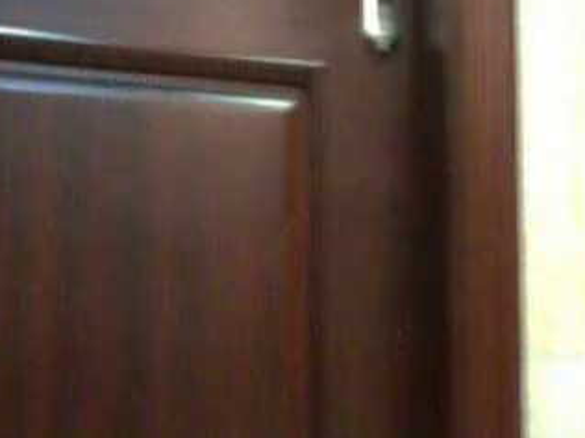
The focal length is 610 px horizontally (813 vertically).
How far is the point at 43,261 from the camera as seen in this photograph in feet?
1.787

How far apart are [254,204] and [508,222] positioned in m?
0.243

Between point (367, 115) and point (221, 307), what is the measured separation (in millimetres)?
209

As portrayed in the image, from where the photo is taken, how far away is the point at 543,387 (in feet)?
2.116

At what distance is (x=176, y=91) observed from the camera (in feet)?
1.914

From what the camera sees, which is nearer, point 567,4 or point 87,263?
point 87,263

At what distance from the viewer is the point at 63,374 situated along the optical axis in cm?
54.0

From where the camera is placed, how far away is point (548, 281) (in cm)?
66.0

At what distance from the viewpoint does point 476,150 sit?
1.844ft

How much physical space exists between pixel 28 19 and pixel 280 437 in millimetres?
354

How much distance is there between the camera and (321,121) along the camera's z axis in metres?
0.610

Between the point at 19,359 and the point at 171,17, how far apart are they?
0.263 meters

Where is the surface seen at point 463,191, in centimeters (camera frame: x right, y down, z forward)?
(16.3, -2.0, 56.0)

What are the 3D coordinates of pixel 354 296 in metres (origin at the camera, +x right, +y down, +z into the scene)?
(0.064, 0.059, 0.603)

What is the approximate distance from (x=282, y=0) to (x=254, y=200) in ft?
0.500

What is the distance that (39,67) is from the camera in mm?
564

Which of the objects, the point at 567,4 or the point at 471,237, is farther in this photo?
the point at 567,4

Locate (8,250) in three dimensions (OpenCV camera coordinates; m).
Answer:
(-0.235, 0.021, 0.540)

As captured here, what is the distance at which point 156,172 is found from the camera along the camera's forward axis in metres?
0.571

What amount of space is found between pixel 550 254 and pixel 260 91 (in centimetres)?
35.5
